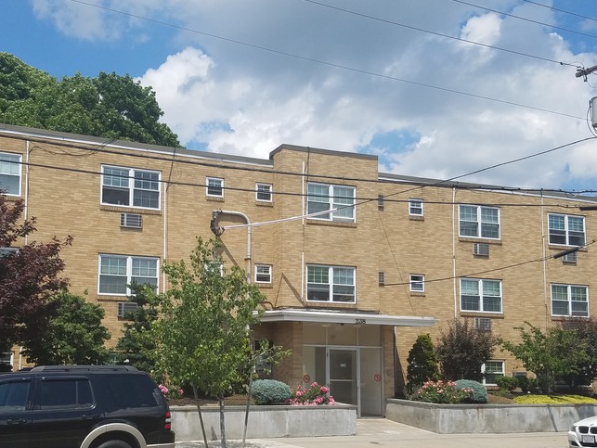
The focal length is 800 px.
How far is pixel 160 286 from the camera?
24214 millimetres

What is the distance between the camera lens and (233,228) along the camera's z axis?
25405 mm

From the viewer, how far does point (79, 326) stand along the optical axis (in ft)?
64.6

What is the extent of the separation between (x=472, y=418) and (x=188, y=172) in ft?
37.2

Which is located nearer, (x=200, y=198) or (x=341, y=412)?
(x=341, y=412)

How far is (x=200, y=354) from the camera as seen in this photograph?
15.2 m

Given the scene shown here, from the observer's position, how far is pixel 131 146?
24.8 metres

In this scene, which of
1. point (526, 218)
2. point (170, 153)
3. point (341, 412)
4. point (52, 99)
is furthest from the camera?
point (52, 99)

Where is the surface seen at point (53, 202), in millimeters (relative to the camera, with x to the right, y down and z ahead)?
(-7189, -629, 23348)

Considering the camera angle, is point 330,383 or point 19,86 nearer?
point 330,383

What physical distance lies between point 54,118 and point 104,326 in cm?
2856

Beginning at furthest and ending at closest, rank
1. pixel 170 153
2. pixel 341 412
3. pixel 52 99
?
pixel 52 99
pixel 170 153
pixel 341 412

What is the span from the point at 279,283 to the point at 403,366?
5540 millimetres

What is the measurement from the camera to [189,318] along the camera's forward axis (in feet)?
51.2

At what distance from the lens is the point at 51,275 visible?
16.9m

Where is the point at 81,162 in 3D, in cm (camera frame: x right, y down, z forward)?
(-650, -184, 2392)

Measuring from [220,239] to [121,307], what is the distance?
3715 mm

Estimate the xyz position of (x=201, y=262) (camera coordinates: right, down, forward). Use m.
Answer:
(-1.99, 0.78, 16.30)

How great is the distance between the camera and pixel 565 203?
31714mm

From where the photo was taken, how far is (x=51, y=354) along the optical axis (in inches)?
765

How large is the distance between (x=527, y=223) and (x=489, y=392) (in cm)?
721

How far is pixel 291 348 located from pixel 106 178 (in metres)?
7.64

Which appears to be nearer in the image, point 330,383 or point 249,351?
point 249,351
